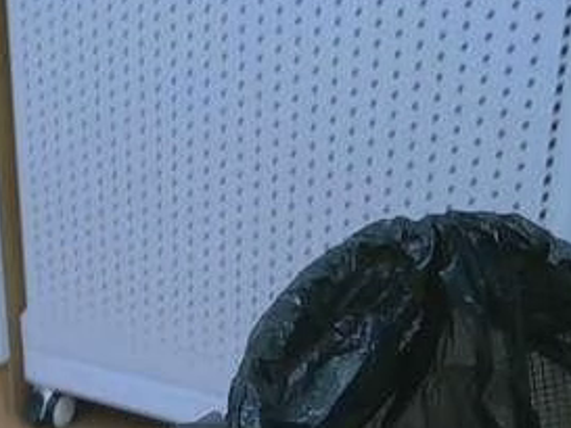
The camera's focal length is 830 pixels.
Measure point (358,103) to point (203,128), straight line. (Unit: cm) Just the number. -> 15
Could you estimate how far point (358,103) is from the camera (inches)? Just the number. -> 28
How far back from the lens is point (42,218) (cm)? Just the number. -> 85
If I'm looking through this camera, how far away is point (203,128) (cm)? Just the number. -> 76
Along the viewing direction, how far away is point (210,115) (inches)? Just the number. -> 30
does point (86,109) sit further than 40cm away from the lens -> yes
